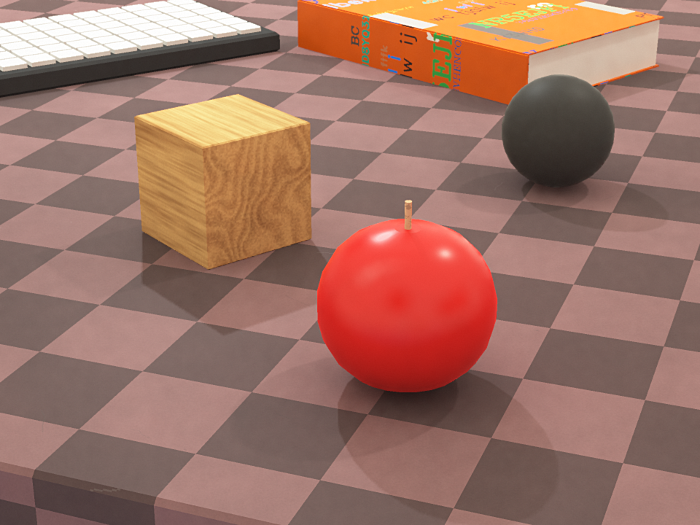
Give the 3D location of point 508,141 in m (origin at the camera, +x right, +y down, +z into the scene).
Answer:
(0.079, -0.060, 0.658)

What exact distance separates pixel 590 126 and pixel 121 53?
35.5 cm

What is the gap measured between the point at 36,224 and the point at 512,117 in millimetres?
237

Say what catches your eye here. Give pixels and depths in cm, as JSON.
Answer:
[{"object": "block", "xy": [224, 179], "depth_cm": 56.8}, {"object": "ball", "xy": [558, 130], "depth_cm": 63.9}]

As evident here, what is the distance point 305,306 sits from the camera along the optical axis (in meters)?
0.545

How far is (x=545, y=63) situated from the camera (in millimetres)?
804

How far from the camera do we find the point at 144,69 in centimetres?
86.8

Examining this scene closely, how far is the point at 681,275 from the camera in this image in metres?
0.573

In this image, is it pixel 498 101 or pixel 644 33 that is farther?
pixel 644 33

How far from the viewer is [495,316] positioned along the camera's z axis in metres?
0.471

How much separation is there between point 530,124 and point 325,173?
114mm

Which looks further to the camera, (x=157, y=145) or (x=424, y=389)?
(x=157, y=145)

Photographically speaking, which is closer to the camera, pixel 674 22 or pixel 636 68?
pixel 636 68

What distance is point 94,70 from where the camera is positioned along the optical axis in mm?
848

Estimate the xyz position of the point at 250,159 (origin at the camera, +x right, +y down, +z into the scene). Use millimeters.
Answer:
(-43, -45, 573)

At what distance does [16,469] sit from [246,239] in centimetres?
18.3

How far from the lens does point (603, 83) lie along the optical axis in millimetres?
849

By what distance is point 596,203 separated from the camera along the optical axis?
2.142 feet
